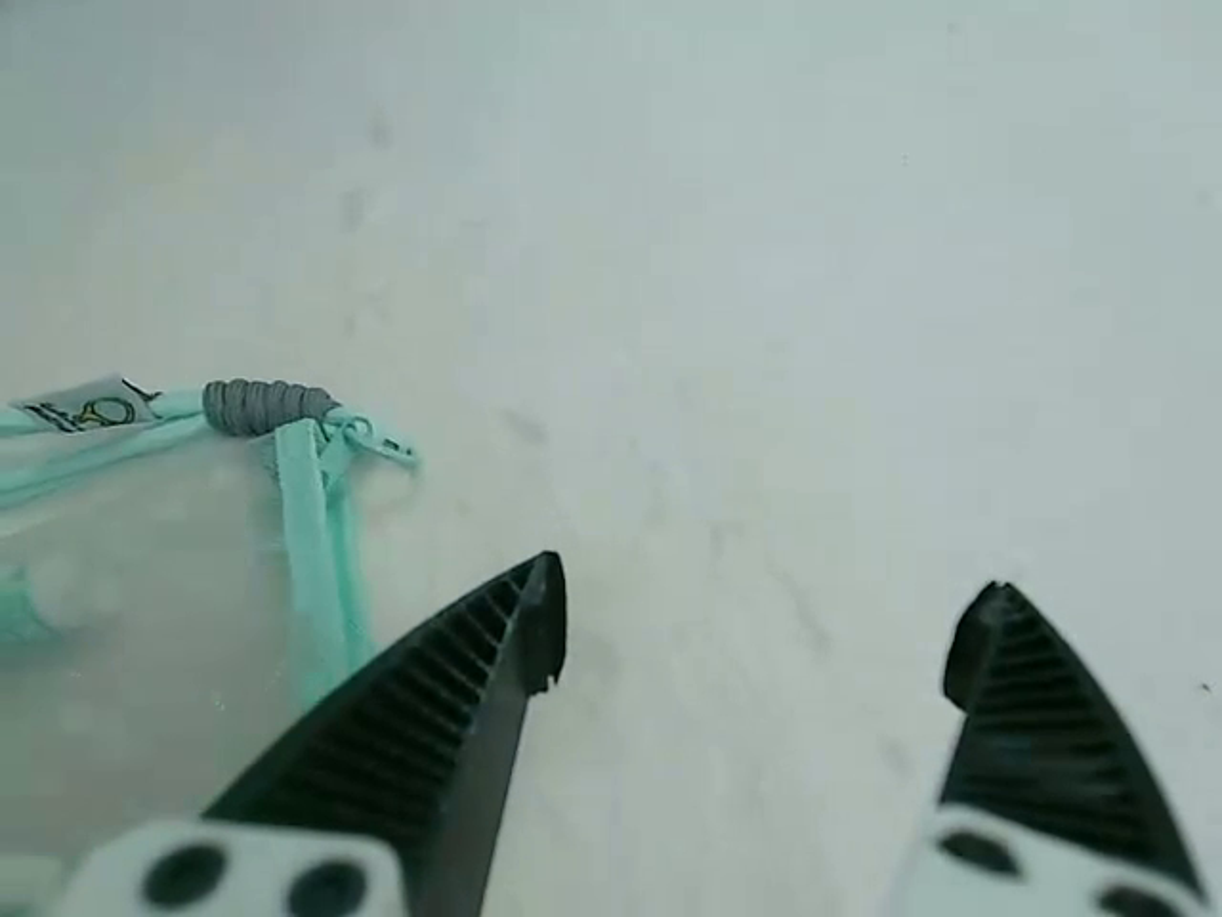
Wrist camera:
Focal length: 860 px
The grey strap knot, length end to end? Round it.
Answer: 4 cm
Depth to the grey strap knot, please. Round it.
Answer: 25 cm
